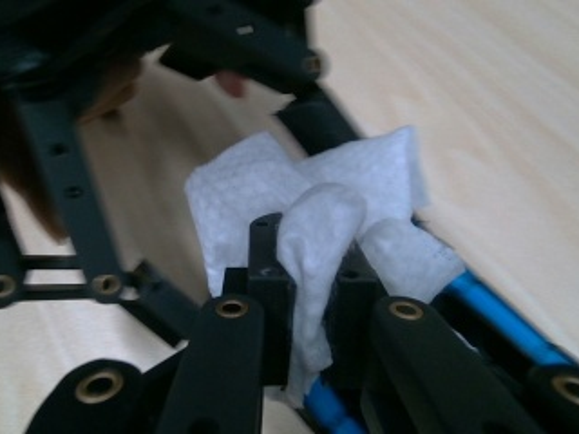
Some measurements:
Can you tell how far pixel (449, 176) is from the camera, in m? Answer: 0.161 m
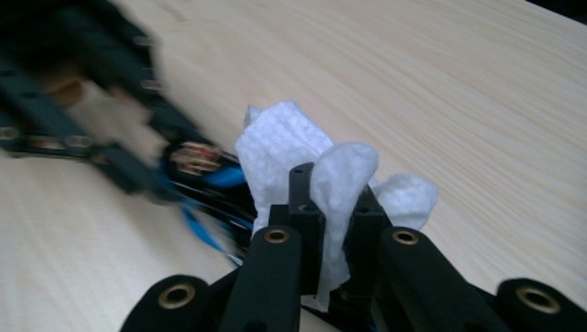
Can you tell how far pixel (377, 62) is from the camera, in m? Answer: 0.277 m
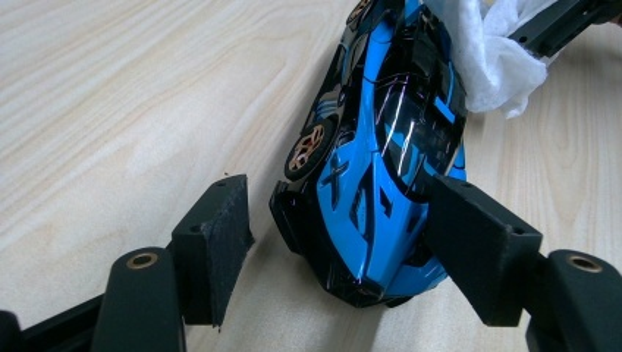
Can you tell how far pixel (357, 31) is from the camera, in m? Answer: 0.113 m
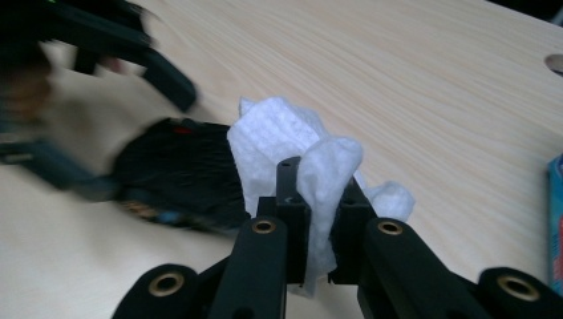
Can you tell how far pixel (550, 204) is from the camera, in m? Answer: 0.186 m
